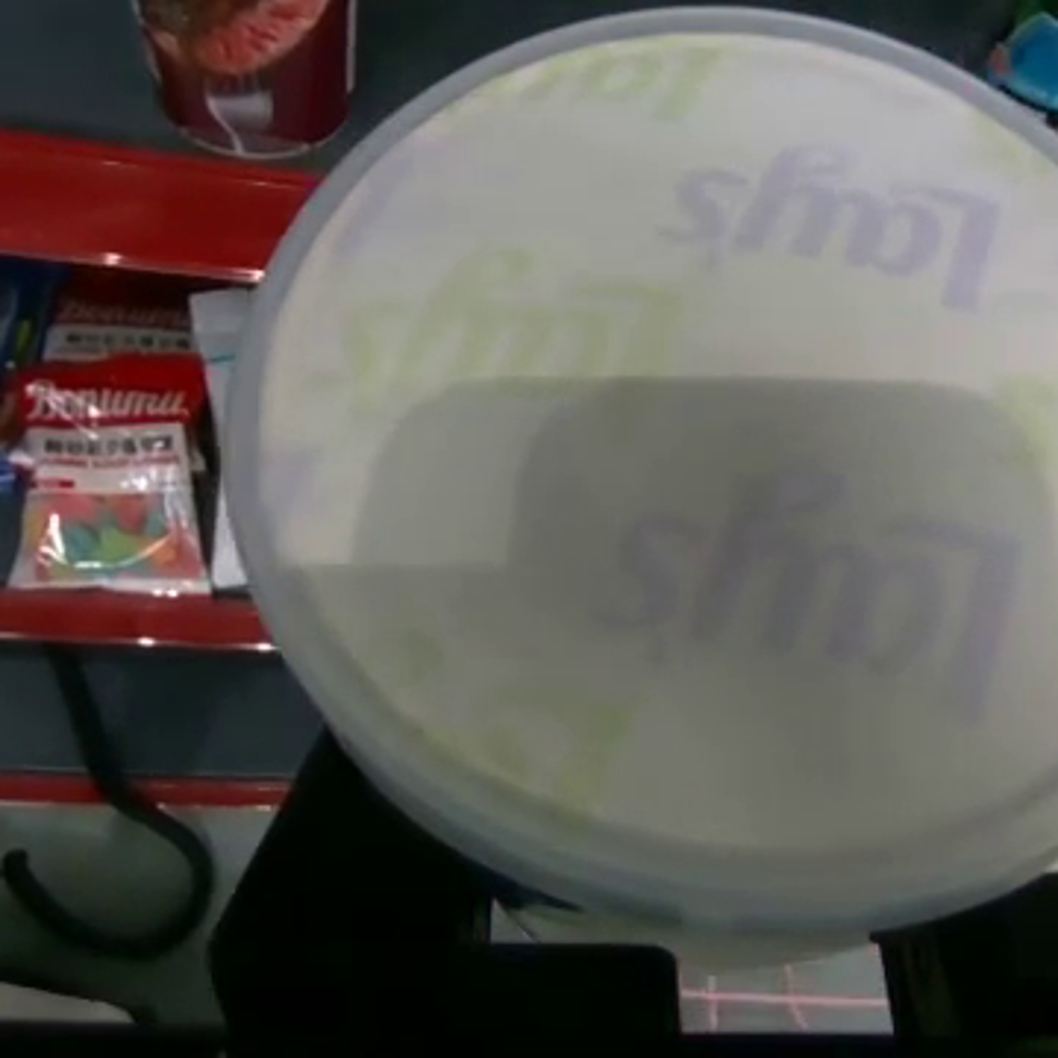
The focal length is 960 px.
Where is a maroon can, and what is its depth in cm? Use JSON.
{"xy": [251, 57], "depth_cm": 27.4}
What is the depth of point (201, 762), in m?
1.013
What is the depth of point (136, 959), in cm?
99.5
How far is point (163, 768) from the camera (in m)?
1.005
